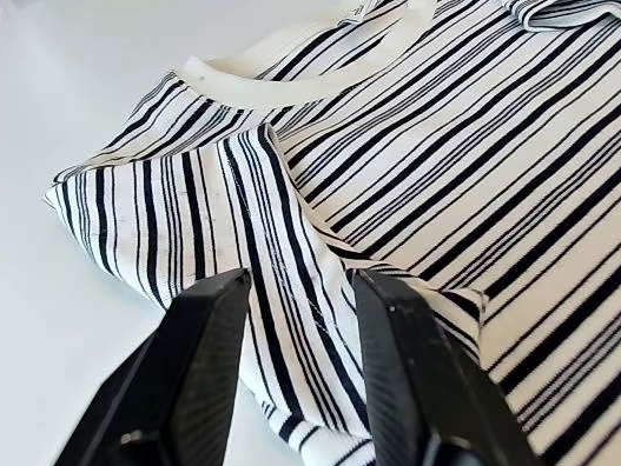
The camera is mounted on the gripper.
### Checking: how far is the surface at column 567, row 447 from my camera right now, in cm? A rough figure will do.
About 8 centimeters from the camera.

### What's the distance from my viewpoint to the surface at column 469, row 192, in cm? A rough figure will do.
Maybe 14 centimeters.

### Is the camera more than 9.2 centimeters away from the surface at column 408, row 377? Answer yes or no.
No

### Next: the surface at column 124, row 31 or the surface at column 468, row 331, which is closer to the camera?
The surface at column 468, row 331.

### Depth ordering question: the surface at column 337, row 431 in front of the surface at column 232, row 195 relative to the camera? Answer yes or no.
Yes

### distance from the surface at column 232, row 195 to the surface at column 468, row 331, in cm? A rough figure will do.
Approximately 10 centimeters.

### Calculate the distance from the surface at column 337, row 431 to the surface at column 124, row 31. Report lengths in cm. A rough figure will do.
roughly 32 centimeters

